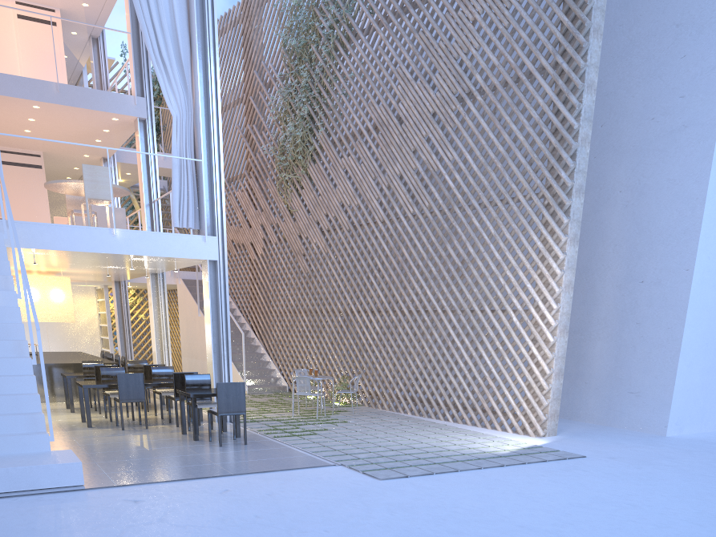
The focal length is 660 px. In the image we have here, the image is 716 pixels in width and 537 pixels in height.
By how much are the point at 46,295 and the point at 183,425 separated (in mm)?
2731

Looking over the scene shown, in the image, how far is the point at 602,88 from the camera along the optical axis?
6.23 metres

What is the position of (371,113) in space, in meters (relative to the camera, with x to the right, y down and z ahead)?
(0.12, -1.25, 6.88)

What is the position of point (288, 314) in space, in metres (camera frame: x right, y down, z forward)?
(-0.80, 0.50, 7.98)

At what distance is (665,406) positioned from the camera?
5177 millimetres

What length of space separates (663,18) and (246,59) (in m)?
4.72

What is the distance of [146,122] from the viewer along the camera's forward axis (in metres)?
7.20

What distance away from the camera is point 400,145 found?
6515 mm

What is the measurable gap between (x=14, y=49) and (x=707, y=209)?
668 cm

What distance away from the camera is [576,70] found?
521cm

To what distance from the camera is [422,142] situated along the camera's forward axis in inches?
247

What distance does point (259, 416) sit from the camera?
5785 mm

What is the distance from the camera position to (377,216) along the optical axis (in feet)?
22.1

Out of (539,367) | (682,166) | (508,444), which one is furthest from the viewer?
(682,166)

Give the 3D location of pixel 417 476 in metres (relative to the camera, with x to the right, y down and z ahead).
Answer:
(0.33, 1.07, 3.53)

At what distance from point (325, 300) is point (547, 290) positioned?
9.42 feet

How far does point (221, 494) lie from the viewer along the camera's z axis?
121 inches

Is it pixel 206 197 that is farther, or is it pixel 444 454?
pixel 206 197

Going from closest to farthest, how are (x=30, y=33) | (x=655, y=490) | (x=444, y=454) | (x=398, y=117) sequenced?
(x=655, y=490), (x=444, y=454), (x=398, y=117), (x=30, y=33)

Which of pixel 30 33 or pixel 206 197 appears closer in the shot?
pixel 206 197

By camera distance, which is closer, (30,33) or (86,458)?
(86,458)

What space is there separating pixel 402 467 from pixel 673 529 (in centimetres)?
157

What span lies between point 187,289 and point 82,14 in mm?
2784
